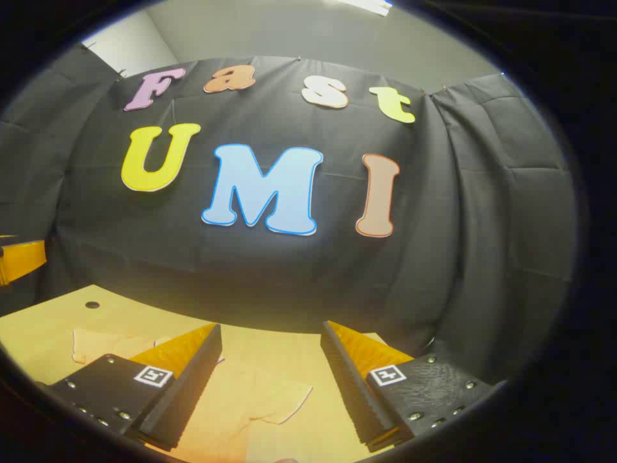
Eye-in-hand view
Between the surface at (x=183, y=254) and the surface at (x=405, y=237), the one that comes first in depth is the surface at (x=183, y=254).
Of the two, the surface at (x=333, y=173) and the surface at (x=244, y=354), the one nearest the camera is the surface at (x=244, y=354).
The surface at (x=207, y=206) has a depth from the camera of 58 centimetres.
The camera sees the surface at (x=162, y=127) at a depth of 56 centimetres.
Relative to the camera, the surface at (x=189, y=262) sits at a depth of 55 centimetres.
